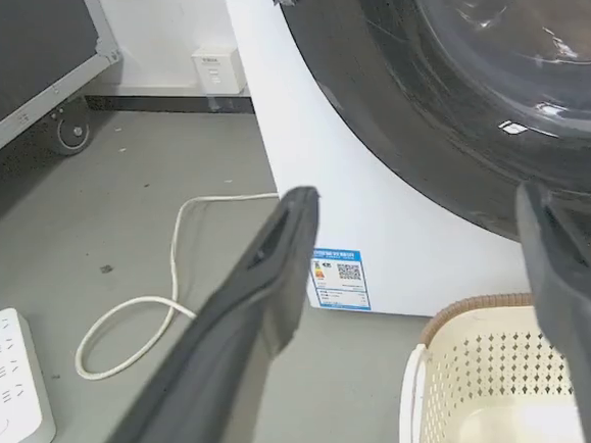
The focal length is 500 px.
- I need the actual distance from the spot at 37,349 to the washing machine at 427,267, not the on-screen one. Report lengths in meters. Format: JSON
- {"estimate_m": 0.565}
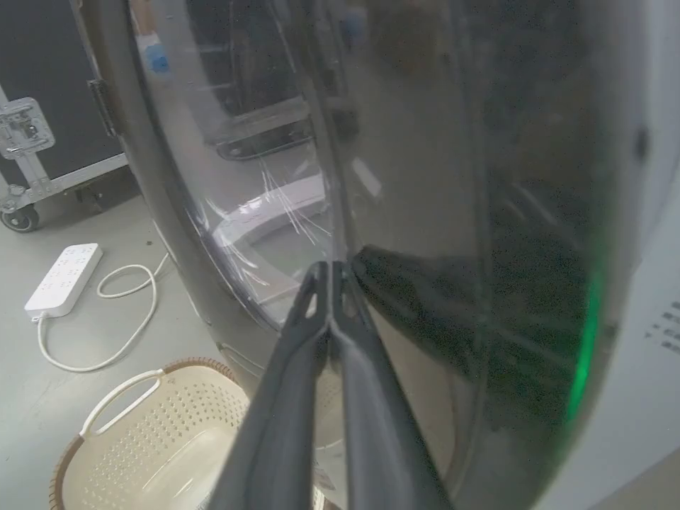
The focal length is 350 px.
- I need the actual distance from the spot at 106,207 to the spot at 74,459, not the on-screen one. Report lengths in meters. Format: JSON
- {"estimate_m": 0.969}
